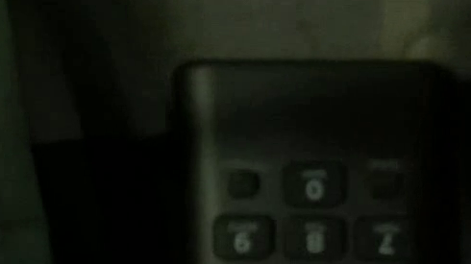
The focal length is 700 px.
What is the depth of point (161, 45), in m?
0.14
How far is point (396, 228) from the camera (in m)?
0.14
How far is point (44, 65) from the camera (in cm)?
15.5
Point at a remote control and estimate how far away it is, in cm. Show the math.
Pixel: (317, 136)
Opposite edges: (187, 213), (457, 213)
Size in the image = 457 - 187 = 270 px
Physical size ≈ 5.4 cm
Depth = focal length × physical size / size in the image = 700 × 5.4 / 270 = 14.0 cm
